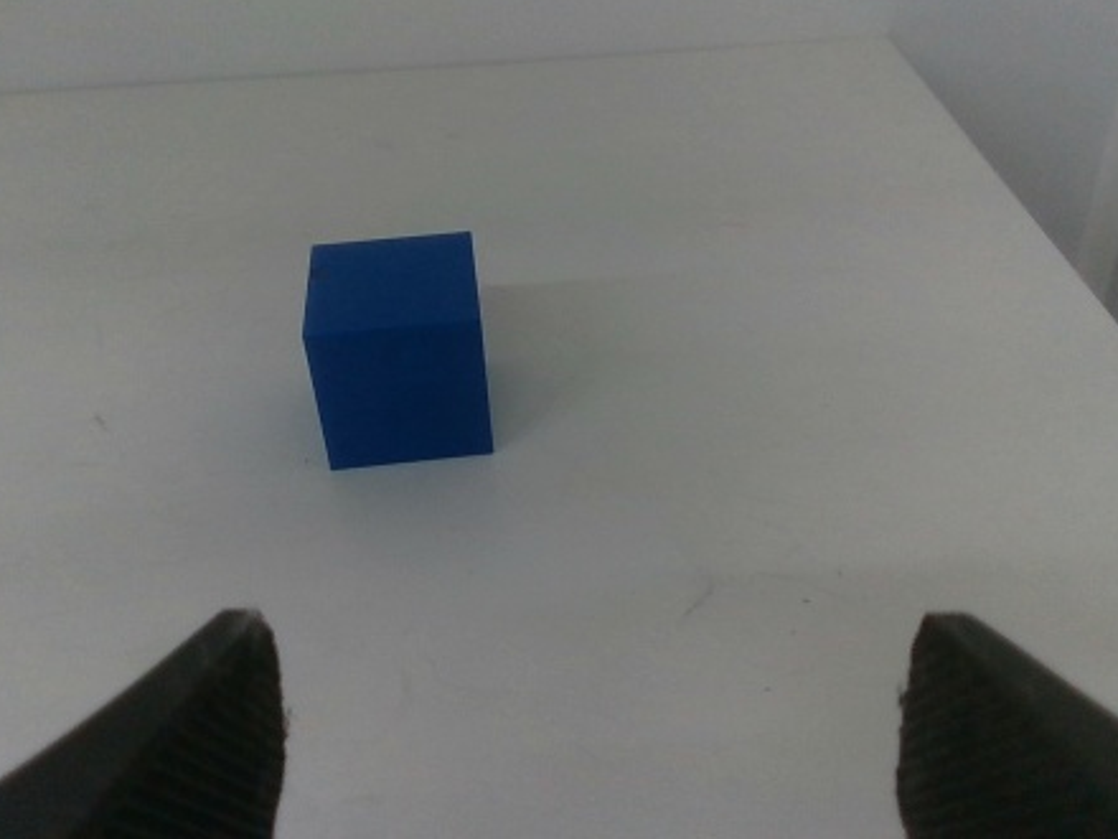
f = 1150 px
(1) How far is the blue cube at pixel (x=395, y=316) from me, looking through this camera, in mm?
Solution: approximately 327 mm
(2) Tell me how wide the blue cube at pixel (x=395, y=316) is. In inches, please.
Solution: approximately 2.0 in
